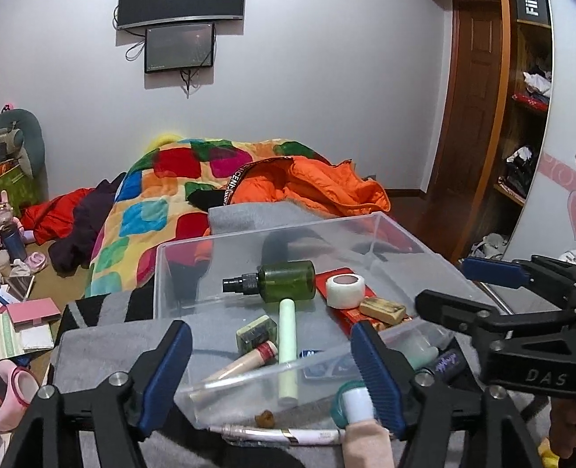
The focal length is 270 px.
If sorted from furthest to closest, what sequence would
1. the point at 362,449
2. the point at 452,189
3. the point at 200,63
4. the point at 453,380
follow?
the point at 452,189 > the point at 200,63 > the point at 453,380 > the point at 362,449

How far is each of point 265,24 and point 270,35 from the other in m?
0.088

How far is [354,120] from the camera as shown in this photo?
6.174 feet

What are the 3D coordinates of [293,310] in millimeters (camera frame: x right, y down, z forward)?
(6, 73, 256)

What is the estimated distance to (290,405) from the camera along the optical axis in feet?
0.577

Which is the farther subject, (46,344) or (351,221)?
(46,344)

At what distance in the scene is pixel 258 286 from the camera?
0.887ft

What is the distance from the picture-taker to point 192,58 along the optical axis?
1.256 metres

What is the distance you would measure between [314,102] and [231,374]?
6.058ft

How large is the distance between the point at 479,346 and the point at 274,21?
1.859 meters

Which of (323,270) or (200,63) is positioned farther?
(200,63)

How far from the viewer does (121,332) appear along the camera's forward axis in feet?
0.721

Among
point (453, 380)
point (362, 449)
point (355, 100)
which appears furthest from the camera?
point (355, 100)

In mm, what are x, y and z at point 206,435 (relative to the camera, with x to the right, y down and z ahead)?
(-58, 145, 151)

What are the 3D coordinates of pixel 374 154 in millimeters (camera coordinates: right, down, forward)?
(707, -655, 2099)

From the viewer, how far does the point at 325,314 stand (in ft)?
0.895

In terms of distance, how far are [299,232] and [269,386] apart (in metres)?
0.173

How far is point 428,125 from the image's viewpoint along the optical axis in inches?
82.44

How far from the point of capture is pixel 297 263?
28.0 centimetres

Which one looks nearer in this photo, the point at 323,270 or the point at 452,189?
the point at 323,270

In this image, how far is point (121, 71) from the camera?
1180 mm

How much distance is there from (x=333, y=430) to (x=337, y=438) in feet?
0.048

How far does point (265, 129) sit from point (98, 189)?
115.1 centimetres
